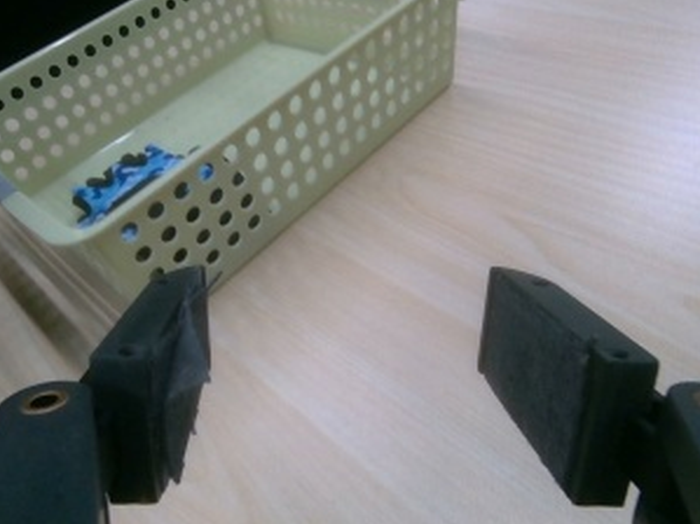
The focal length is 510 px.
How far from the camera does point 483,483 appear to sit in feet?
0.639

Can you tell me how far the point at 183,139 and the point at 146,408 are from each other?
350mm

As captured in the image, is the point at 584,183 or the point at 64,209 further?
the point at 64,209

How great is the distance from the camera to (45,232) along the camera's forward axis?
0.649ft

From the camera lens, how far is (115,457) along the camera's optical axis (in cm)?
6.6

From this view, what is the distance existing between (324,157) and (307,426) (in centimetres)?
15.5

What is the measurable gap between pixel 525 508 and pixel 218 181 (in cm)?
18.6

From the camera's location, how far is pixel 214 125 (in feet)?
1.268

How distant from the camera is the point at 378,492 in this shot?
19.7 centimetres

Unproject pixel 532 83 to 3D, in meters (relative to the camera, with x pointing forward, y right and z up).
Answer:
(0.358, 0.122, 0.121)

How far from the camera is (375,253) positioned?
0.277 metres

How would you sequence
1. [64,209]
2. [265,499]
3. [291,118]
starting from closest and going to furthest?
1. [265,499]
2. [291,118]
3. [64,209]

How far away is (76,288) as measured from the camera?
292 mm

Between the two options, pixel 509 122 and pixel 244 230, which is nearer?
pixel 244 230

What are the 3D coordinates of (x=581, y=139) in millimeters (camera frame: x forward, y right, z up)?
(315, 135, 72)

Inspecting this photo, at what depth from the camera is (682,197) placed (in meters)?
0.274

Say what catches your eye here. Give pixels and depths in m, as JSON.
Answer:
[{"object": "basket wall", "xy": [272, 115], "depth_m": 0.258}]

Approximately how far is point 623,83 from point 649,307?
17.8 centimetres
